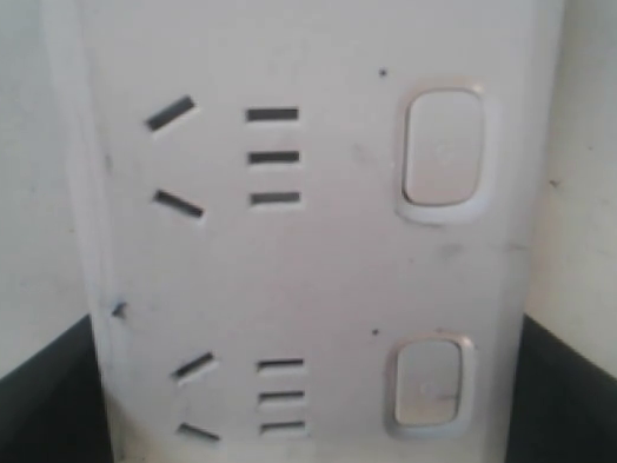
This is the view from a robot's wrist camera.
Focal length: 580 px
Prompt: I'm trying to figure out if the spot at pixel (13,159) or the spot at pixel (423,205) is closer to the camera. Which?
Response: spot at pixel (423,205)

Prompt: Estimate how far from the lens the spot at pixel (179,286) is. Answer in cm. A rough figure will do. Leave out the unit.
Response: 7

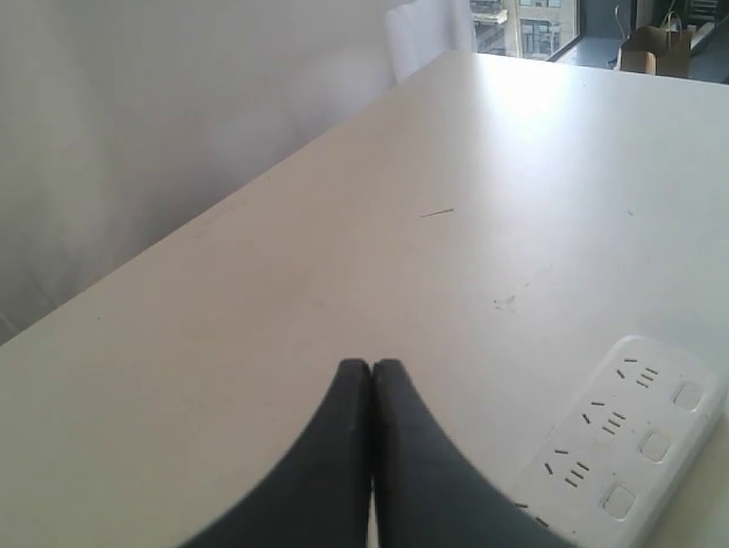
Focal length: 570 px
Prompt: I'm trying to figure out if the spot at pixel (363,150) or the spot at pixel (32,18) is closer to the camera. Which?
Response: spot at pixel (32,18)

Prompt: Estimate how far from the lens the spot at pixel (578,454) is. Answer in cm. A rough figure will do. Leave out the unit.
Response: 36

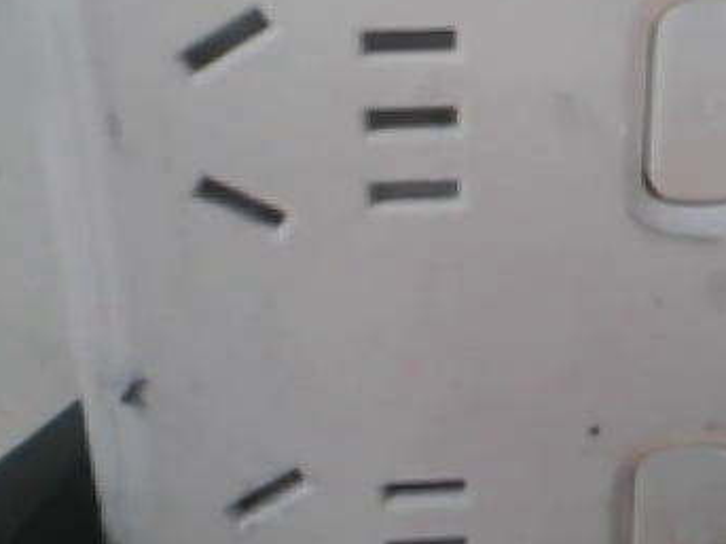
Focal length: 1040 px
Prompt: Estimate how far from the lens the spot at pixel (62,66) is. Answer in cm. A rough figure will do. Leave out the unit.
Response: 7

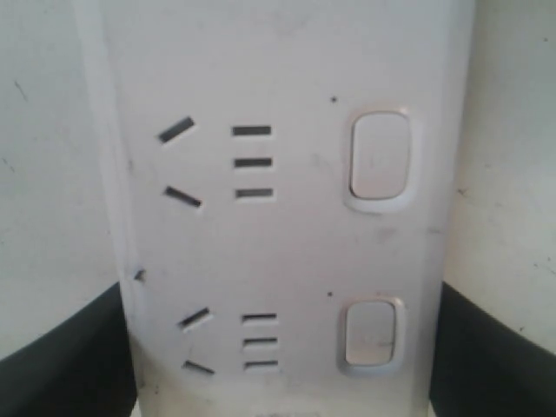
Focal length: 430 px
Prompt: Estimate how far from the lens the spot at pixel (183,370) is. Answer in cm. A rough figure will do. Leave out the unit.
Response: 9

